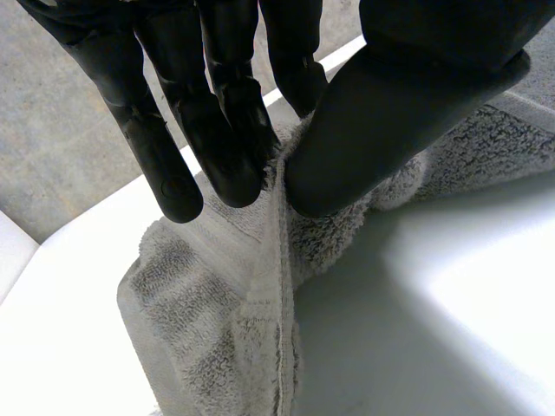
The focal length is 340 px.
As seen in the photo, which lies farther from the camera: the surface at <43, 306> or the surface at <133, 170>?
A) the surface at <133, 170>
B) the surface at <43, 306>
A)

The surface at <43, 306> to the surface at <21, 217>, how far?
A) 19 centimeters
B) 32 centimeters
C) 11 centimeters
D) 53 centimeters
B)

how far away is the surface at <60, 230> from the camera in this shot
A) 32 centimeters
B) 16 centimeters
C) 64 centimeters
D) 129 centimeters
C)

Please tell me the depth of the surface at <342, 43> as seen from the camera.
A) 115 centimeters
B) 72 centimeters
B)

